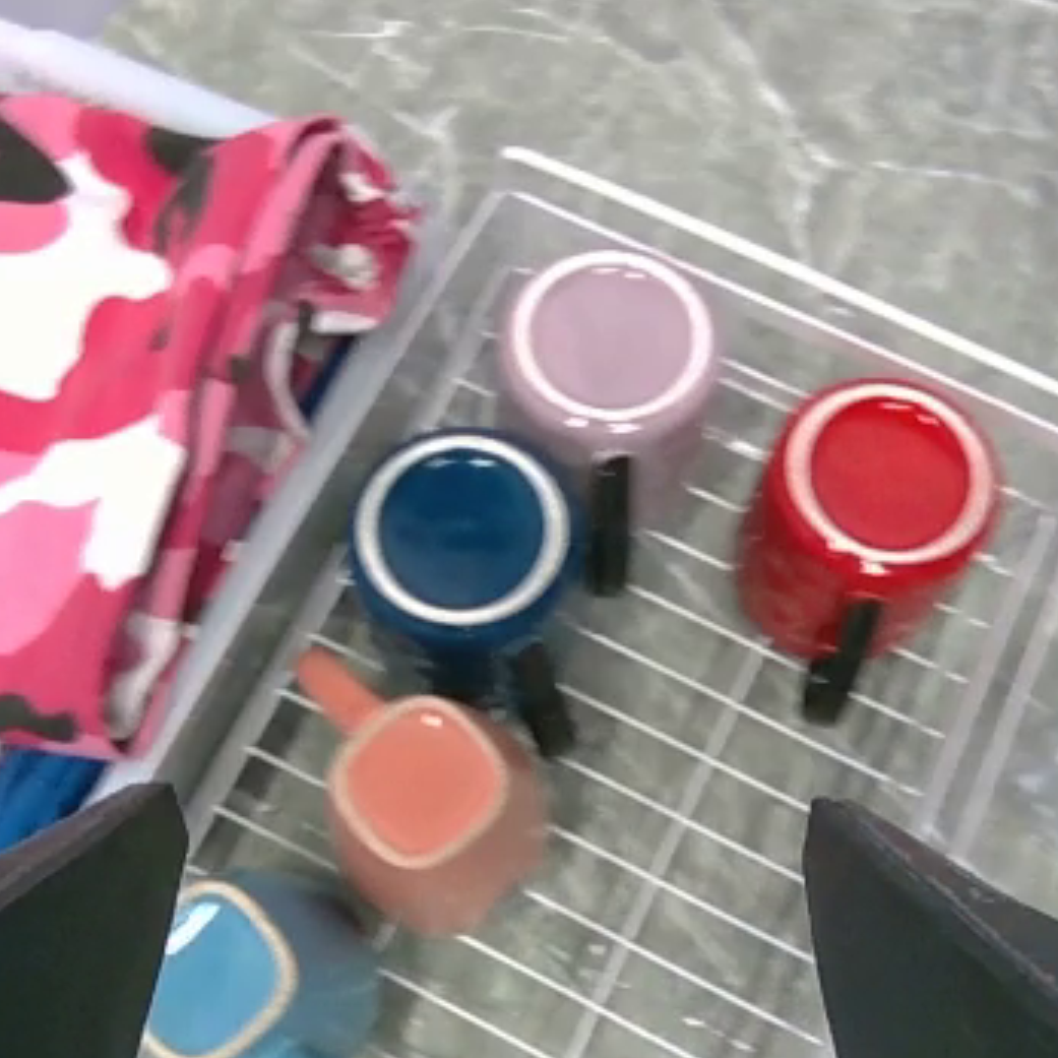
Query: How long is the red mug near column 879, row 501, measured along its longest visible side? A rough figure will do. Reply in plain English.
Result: Around 110 mm, longest side.
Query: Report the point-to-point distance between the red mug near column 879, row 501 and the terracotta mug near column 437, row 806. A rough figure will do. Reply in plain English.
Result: Best guess: 186 mm.
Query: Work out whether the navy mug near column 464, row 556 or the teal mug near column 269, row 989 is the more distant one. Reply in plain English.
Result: I'd go with the navy mug.
